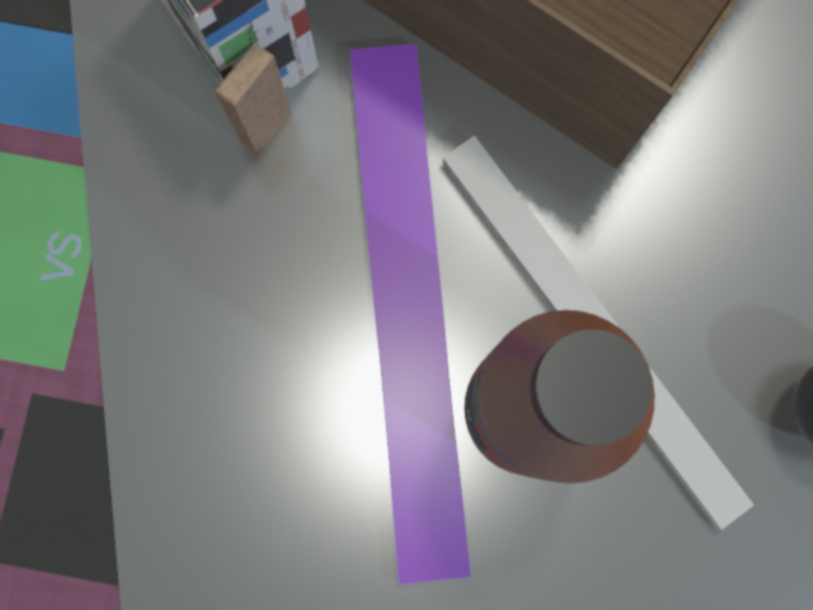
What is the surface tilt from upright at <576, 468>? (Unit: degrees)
Roughly 28°

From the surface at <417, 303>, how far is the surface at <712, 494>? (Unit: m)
Roughly 0.133 metres

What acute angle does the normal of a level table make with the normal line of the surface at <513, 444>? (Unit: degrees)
Roughly 62°

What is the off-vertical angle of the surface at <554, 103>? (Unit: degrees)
Roughly 0°

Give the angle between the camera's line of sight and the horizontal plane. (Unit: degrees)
Roughly 81°

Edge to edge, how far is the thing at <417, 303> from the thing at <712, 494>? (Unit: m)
Roughly 0.006 metres

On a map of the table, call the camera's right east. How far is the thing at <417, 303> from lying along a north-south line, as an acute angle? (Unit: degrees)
Roughly 8°

